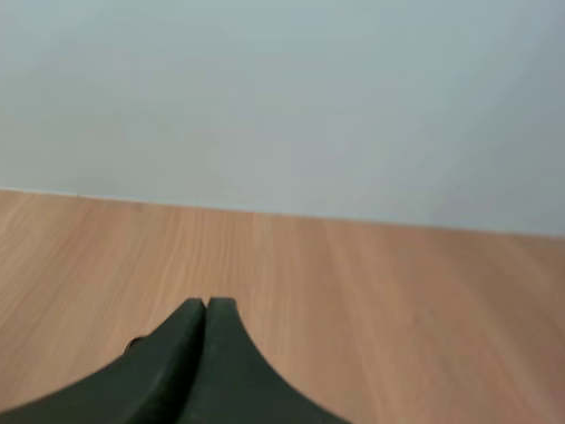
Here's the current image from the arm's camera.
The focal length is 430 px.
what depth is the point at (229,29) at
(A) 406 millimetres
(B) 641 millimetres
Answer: (A)
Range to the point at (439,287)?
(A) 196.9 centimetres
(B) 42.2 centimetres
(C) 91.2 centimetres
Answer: (B)
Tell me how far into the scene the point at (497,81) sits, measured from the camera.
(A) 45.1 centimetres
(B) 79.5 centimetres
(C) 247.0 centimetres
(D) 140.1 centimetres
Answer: (A)
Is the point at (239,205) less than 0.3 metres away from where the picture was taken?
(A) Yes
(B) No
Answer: (B)
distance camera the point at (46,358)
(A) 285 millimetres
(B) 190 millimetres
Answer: (A)
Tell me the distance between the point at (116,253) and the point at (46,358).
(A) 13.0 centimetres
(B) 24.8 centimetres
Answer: (A)
